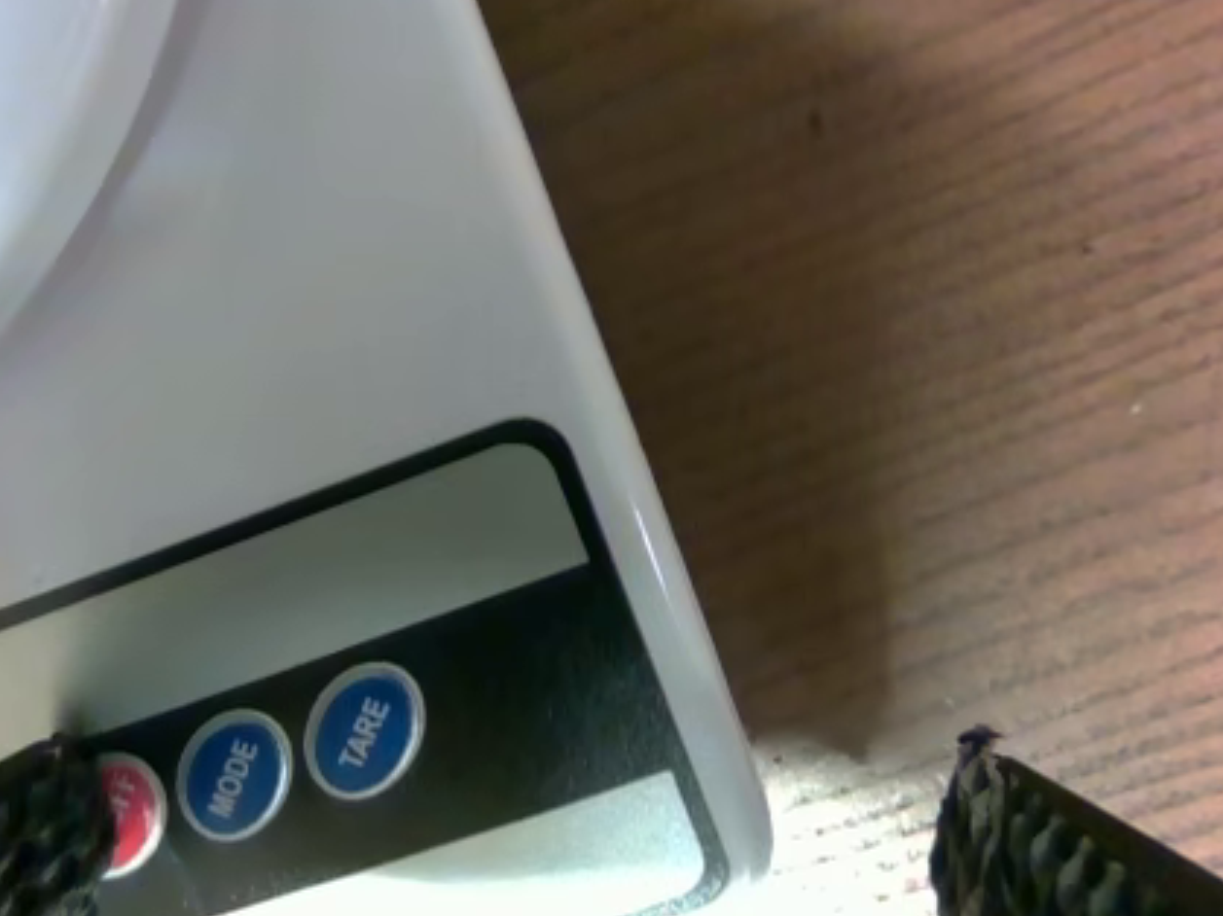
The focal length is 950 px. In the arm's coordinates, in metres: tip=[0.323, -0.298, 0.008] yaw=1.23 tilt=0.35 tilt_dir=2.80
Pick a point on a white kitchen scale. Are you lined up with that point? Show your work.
White kitchen scale: at (252, 544)
Going straight down, the gripper lands at: (520, 811)
Error right in the picture ≈ -0.025 m
Error up in the picture ≈ 0.027 m
Picture right, in the arm's axes = (cos(yaw), sin(yaw)) = (cos(1.23), sin(1.23)) = (0.334, 0.942)
Picture up, in the arm's axes = (-sin(yaw), cos(yaw)) = (-0.942, 0.334)
Move = error right * picture right + error up * picture up = -0.025 * (0.334, 0.942) + 0.027 * (-0.942, 0.334) = (-0.034, -0.015) m
New position = tip + move = (0.323, -0.298) + (-0.034, -0.015) = (0.289, -0.313) m
Length of the move = sqrt((-0.034)^2 + (-0.015)^2) = 0.037 m
Lined up (within 0.02 m)? 0.037 >= 0.02, so no
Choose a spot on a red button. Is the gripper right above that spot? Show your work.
Red button: at (135, 797)
Going straight down, the gripper lands at: (520, 811)
Error right in the picture ≈ -0.038 m
Error up in the picture ≈ 0.000 m
Picture right, in the arm's axes = (cos(yaw), sin(yaw)) = (cos(1.23), sin(1.23)) = (0.334, 0.942)
Picture up, in the arm's axes = (-sin(yaw), cos(yaw)) = (-0.942, 0.334)
Move = error right * picture right + error up * picture up = -0.038 * (0.334, 0.942) + 0.000 * (-0.942, 0.334) = (-0.013, -0.036) m
New position = tip + move = (0.323, -0.298) + (-0.013, -0.036) = (0.310, -0.334) m
Length of the move = sqrt((-0.013)^2 + (-0.036)^2) = 0.038 m
Lined up (within 0.02 m)? 0.038 >= 0.02, so no
